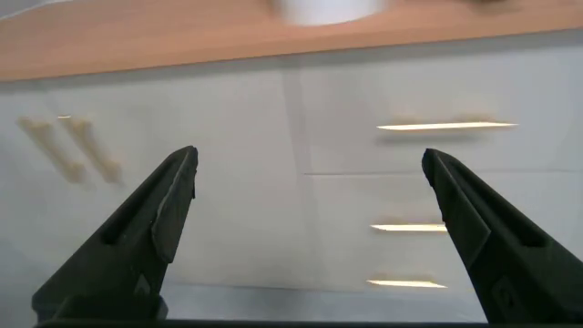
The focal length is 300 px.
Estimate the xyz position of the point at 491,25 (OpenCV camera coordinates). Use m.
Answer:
(0.239, -0.161, 0.350)

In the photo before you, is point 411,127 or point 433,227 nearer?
point 411,127

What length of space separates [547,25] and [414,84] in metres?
0.153

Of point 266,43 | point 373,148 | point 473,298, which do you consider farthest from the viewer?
point 473,298

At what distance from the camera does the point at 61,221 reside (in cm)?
71.8

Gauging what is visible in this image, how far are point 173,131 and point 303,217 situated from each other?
30.5 centimetres

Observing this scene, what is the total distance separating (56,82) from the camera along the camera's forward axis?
17.86 inches

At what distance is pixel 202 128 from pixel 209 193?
15.9 cm

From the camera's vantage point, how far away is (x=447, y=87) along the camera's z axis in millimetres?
413

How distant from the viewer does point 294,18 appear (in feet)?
1.338

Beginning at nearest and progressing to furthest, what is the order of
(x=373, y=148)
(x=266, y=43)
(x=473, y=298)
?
(x=266, y=43), (x=373, y=148), (x=473, y=298)

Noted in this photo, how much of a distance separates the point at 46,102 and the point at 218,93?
11.42 inches

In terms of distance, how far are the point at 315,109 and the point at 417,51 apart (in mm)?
157

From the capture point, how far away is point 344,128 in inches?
18.47

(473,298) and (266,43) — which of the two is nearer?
(266,43)

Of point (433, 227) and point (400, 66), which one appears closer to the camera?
point (400, 66)

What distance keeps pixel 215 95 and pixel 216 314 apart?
0.735 m

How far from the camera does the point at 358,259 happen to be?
28.11 inches

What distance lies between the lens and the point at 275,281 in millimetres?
831

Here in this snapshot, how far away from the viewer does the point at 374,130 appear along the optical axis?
468 mm

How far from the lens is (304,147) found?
49.9 cm

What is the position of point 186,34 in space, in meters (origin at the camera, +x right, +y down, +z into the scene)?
(-0.158, -0.196, 0.455)

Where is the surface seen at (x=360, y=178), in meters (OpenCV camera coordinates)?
(0.126, 0.029, 0.536)
